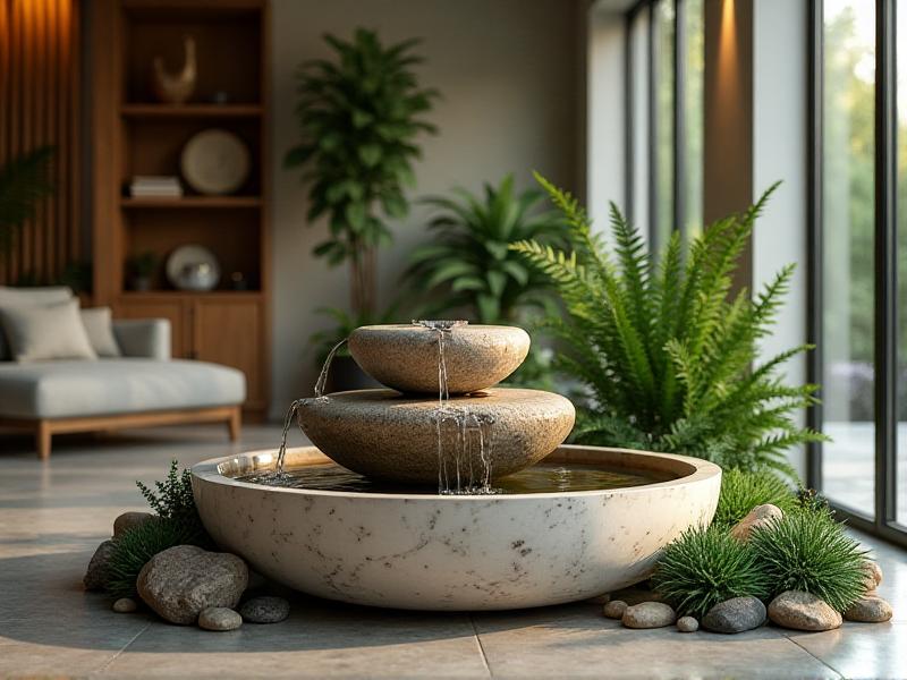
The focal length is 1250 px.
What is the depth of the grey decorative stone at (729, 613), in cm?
265.8
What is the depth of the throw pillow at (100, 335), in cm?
689.8
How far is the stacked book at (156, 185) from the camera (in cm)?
787.9
